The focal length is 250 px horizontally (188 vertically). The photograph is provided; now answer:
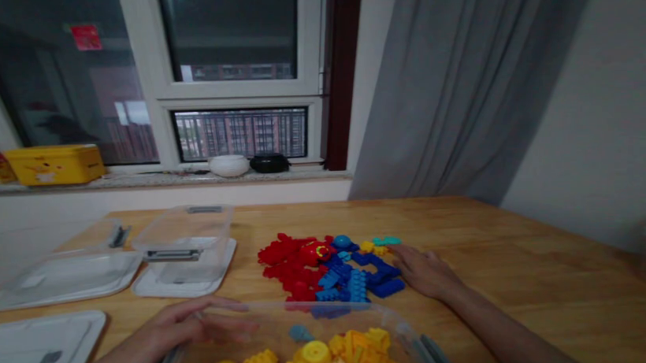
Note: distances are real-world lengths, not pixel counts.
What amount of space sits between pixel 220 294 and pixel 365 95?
2.655 ft

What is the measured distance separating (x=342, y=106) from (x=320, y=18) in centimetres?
36.3

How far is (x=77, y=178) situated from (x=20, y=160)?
16.2cm

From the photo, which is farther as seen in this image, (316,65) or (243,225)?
(316,65)

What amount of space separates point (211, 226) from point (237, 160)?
12.79 inches

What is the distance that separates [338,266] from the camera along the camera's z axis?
1.684ft

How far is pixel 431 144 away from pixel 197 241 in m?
0.819

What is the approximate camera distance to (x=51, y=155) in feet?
2.028

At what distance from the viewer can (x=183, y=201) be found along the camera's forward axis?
2.510 feet

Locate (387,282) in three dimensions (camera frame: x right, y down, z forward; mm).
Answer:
(112, 243, 482)

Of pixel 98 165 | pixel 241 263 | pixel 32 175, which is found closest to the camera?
pixel 241 263

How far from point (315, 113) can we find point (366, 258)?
68.1 centimetres

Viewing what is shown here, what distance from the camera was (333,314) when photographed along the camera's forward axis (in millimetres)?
393

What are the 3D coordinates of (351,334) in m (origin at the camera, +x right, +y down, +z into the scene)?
(0.031, 0.231, 0.289)

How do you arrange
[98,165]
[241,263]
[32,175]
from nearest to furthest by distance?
1. [241,263]
2. [32,175]
3. [98,165]

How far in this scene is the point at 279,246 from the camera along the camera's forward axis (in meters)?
0.579

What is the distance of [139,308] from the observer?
1.157ft

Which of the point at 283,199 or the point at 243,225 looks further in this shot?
the point at 283,199

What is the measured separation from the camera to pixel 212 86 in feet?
2.627

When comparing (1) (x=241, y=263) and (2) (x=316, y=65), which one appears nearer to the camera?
(1) (x=241, y=263)

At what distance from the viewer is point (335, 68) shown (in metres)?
0.806

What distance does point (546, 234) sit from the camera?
0.743 meters

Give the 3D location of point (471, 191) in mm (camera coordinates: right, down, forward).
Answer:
(513, 49, 1034)
